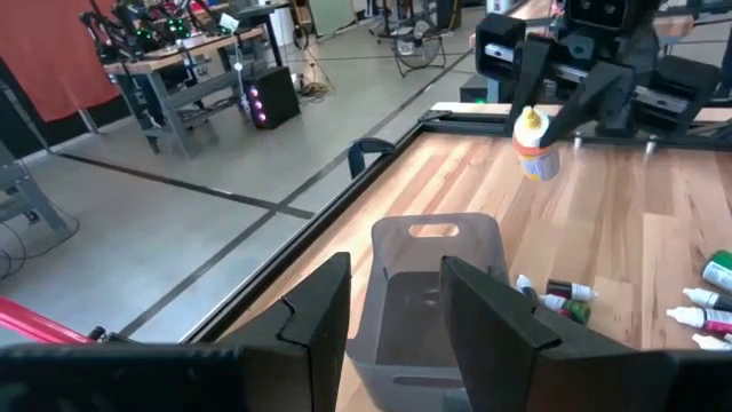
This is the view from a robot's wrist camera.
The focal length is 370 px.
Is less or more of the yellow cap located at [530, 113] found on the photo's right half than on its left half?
more

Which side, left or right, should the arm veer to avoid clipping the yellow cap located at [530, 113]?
left

